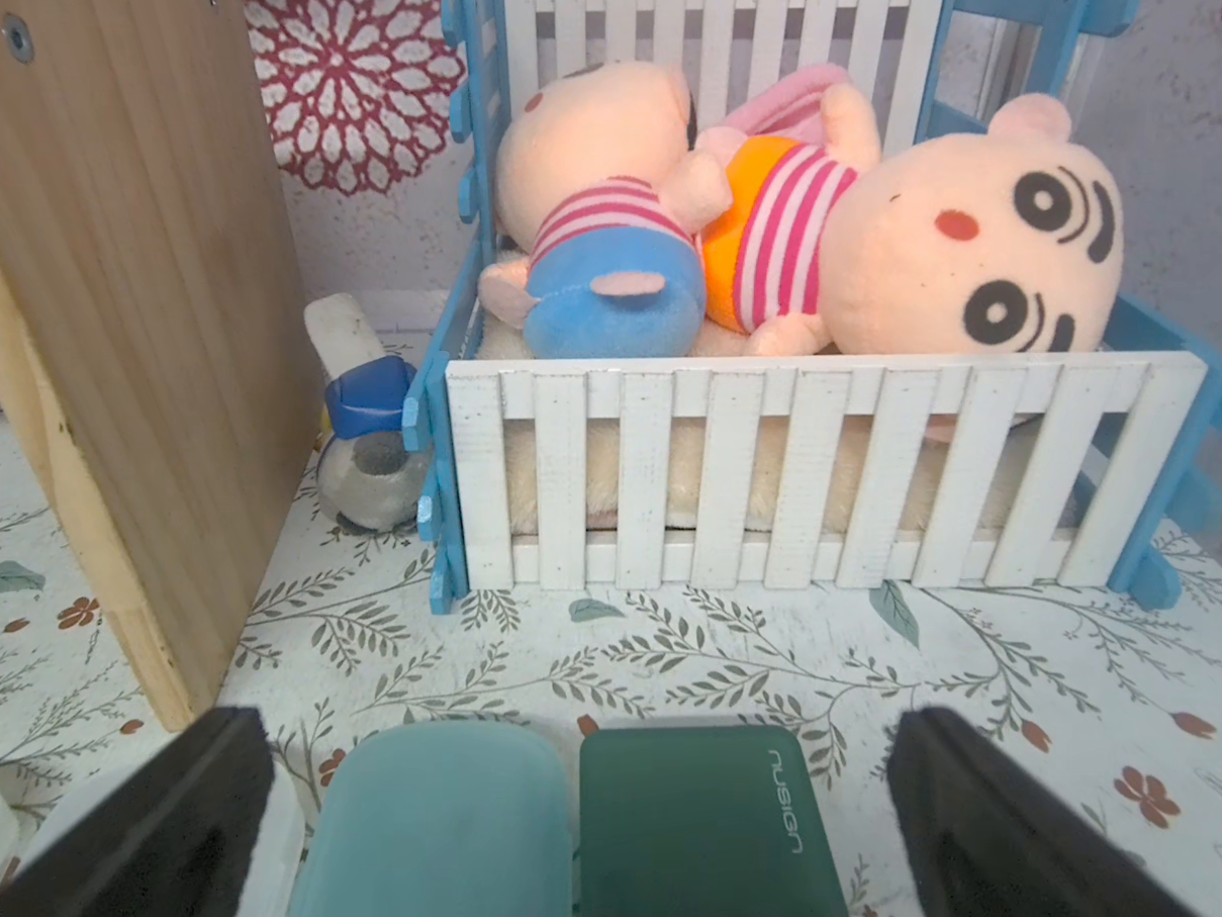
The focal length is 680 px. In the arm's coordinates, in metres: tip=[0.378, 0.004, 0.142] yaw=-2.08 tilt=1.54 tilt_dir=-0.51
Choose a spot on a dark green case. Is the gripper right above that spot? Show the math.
Dark green case: pixel (712, 891)
Where the gripper would land: below the image
Error right in the image ~ 0.034 m
Error up in the image ~ 0.036 m
Image right, in the arm's axes = (cos(yaw), sin(yaw)) = (cos(-2.08), sin(-2.08)) = (-0.487, -0.873)
Image up, in the arm's axes = (-sin(yaw), cos(yaw)) = (0.873, -0.487)
Move = error right * image right + error up * image up = 0.034 * (-0.487, -0.873) + 0.036 * (0.873, -0.487) = (0.015, -0.047) m
Goal = tip + move = (0.378, 0.004) + (0.015, -0.047) = (0.393, -0.043) m
Length of the move = sqrt(0.015**2 + (-0.047)**2) = 0.049 m
Lined up (within 0.02 m)? 0.049 >= 0.02, so no
